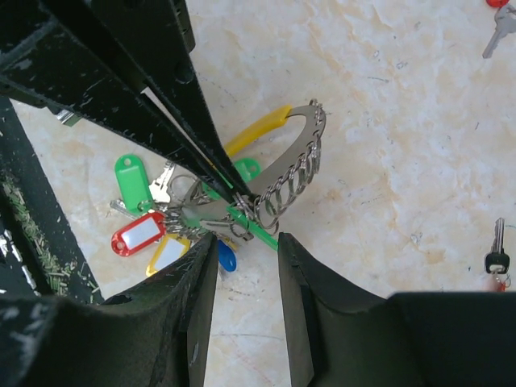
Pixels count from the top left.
> Judging by the photo, is the yellow grip more to the left or more to the right than the green-tagged key located at [130, 169]? Format: JSON
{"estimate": "right"}
> With the green-tagged key located at [130, 169] as the fixed target, is the yellow-tagged key located at [172, 246] moved down or up in the image? Format: JSON
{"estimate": "up"}
> Does the green-tagged key located at [130, 169] stay within the width that fits between gripper fingers opened to 0.39 inches? Format: JSON
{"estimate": false}
> Is the gripper opening of 2 inches wide enough to fit around the red tag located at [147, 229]? Format: JSON
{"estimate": true}
> Taking the yellow grip as reference, does the yellow-tagged key located at [172, 246] lie to the right or left of it in the picture? Format: JSON
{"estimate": "left"}
> The red tag is the destination. Which way should the yellow grip be pushed: left or right? Format: JSON
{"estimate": "left"}
> Judging by the image, which way, down or up, should the red tag go to reach the yellow grip? Format: JSON
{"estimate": "up"}
